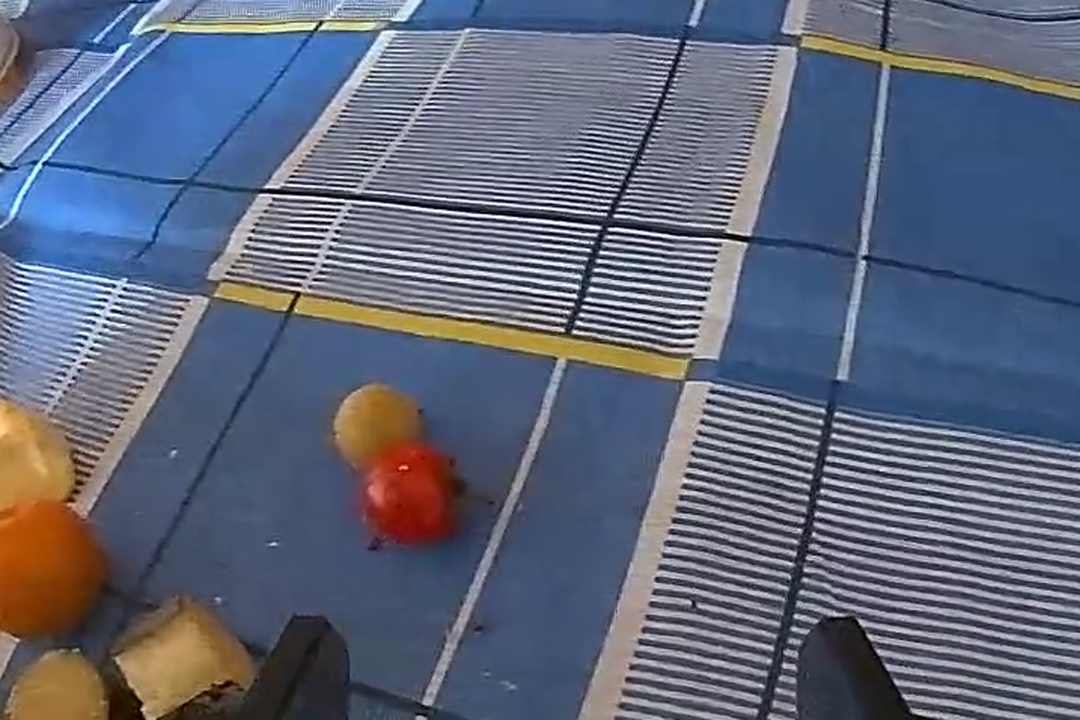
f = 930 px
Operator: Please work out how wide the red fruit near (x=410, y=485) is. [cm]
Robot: About 2.5 cm.
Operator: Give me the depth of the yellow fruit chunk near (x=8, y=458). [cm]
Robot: About 24.8 cm.
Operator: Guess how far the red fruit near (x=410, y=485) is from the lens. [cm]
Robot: About 22.6 cm.
